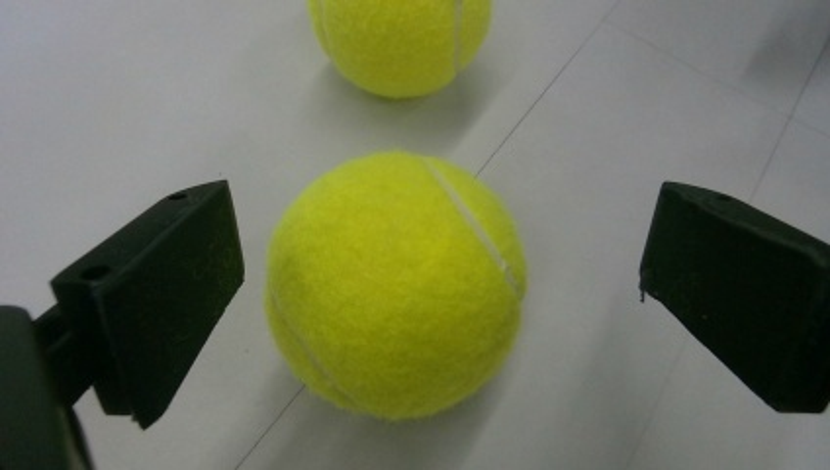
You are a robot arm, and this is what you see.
Q: What width must the gripper clear to close on the yellow tennis ball @ (396, 284) (cm)? Number only.
A: 5.7
Q: I want to know how far the yellow tennis ball @ (396, 284) is from the camera. In cm, please. Number only.
A: 8.0
